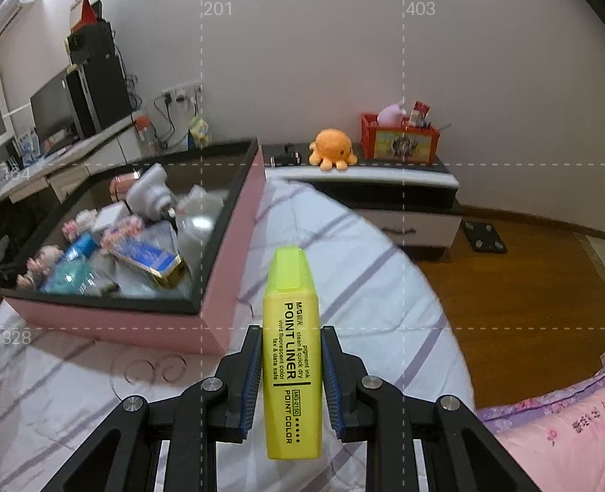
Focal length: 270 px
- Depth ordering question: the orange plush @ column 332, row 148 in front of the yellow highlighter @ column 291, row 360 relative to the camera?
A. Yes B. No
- B
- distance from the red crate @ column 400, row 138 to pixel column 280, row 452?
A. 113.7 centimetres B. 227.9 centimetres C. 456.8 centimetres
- A
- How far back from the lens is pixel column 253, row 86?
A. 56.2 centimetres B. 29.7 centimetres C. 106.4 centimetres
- C
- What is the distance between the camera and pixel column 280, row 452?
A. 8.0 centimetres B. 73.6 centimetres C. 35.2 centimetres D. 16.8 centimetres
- A
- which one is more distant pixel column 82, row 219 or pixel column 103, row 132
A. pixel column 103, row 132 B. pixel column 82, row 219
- A
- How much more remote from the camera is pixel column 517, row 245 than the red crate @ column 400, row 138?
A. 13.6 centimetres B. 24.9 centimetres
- B
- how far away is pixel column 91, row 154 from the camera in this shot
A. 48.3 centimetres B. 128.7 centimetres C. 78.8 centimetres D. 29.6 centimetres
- C
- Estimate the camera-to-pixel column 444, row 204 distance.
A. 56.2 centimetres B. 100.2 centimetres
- B
